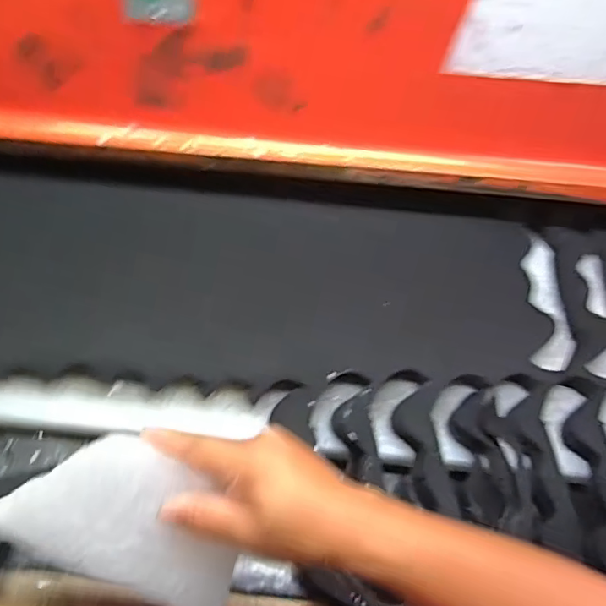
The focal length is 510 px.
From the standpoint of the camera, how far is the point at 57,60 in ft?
1.671

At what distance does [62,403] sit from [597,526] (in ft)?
1.806

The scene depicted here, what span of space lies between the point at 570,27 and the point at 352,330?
0.382 meters

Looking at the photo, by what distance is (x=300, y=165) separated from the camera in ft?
1.999

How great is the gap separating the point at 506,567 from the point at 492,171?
1.448ft

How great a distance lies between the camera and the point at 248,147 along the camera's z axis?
601mm

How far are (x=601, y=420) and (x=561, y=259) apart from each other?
210 mm

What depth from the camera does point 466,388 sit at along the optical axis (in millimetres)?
581

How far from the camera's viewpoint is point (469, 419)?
0.551 metres

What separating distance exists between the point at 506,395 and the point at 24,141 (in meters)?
0.620

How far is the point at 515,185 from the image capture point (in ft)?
2.121

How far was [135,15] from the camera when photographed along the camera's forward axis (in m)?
0.479

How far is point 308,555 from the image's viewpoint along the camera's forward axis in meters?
0.288

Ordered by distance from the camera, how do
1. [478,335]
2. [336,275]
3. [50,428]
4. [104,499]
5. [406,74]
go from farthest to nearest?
[336,275]
[478,335]
[406,74]
[50,428]
[104,499]

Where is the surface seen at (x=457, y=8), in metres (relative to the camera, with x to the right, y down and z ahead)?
(0.126, -0.250, 0.502)

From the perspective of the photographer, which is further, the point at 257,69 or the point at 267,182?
the point at 267,182

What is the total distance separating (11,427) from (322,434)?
0.335 meters

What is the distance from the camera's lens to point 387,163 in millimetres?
621

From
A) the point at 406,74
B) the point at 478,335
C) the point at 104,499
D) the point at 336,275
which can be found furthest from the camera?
the point at 336,275

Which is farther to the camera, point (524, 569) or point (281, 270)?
point (281, 270)

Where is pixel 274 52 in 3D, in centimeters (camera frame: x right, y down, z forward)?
(-3.5, -23.6, 52.1)

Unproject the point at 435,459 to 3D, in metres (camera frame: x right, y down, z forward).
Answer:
(0.124, 0.158, 0.507)

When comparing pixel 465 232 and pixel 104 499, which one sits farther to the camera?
pixel 465 232
